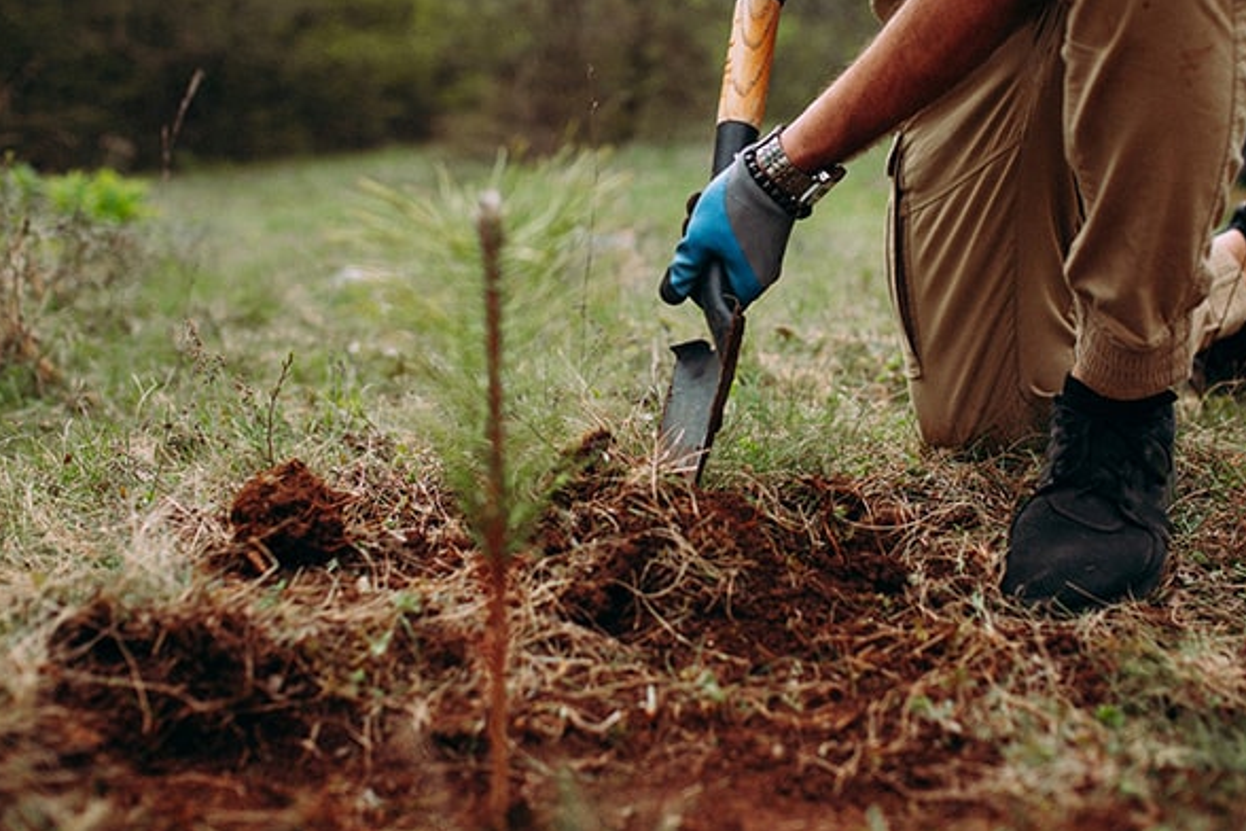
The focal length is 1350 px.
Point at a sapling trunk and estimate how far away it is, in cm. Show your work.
Position in the image: (496, 509)
Edges: (490, 191), (496, 827)
Size in the image = √((496 - 490)² + (827 - 191)²) = 636 px
Actual size ≈ 33.9 cm
Distance = focal length · actual size / size in the image = 1350 · 33.9 / 636 = 72.0 cm
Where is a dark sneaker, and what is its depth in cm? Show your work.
Position in the image: (1096, 503)
Edges: (1060, 605), (1136, 401)
Size in the image = √((1136 - 1060)² + (605 - 401)²) = 218 px
Actual size ≈ 14.9 cm
Distance = focal length · actual size / size in the image = 1350 · 14.9 / 218 = 92.3 cm
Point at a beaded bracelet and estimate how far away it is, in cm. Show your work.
Position in the image: (789, 177)
Edges: (746, 149), (821, 198)
Size in the image = √((821 - 746)² + (198 - 149)²) = 90 px
Actual size ≈ 6.5 cm
Distance = focal length · actual size / size in the image = 1350 · 6.5 / 90 = 97.5 cm
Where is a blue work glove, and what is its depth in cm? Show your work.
Position in the image: (730, 238)
Edges: (677, 304), (763, 191)
Size in the image = √((763 - 677)² + (304 - 191)²) = 142 px
Actual size ≈ 10.4 cm
Distance = focal length · actual size / size in the image = 1350 · 10.4 / 142 = 98.9 cm
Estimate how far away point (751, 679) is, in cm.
83.7
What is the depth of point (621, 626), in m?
0.897
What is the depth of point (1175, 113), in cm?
86.1
